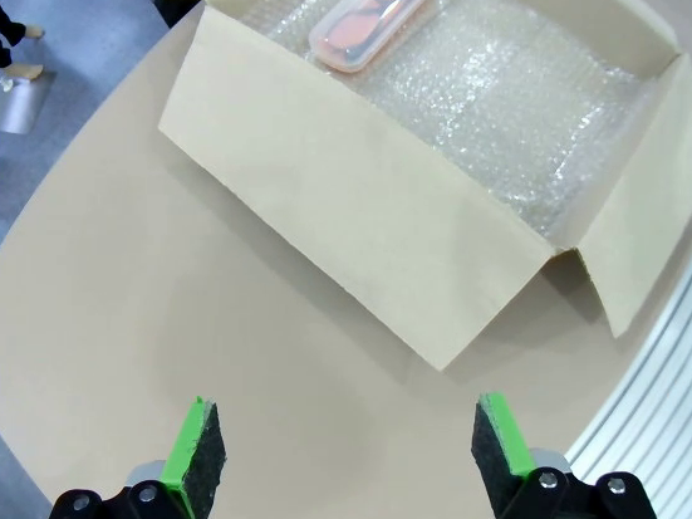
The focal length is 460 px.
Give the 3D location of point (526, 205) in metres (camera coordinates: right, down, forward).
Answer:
(0.162, -0.049, 0.384)

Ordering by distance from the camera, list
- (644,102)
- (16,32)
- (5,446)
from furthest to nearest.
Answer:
(16,32)
(5,446)
(644,102)

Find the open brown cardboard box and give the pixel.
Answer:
(340, 214)

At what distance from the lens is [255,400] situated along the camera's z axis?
0.386m

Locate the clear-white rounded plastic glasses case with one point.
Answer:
(372,21)

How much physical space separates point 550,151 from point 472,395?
0.771 ft

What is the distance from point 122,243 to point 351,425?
284 millimetres

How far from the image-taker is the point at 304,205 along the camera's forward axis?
35.8 cm

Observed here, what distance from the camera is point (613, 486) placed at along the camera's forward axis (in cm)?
8.2

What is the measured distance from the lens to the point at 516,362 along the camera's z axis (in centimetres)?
37.4

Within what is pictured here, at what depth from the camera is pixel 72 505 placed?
3.11 inches

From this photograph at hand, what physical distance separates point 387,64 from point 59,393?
1.566ft

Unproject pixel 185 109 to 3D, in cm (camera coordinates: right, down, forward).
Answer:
(-14.6, -13.9, 38.6)

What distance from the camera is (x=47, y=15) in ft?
5.502

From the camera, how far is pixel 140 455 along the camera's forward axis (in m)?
0.383

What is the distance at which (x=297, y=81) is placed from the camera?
0.330m

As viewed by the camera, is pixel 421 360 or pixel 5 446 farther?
pixel 5 446

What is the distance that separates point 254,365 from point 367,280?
130mm
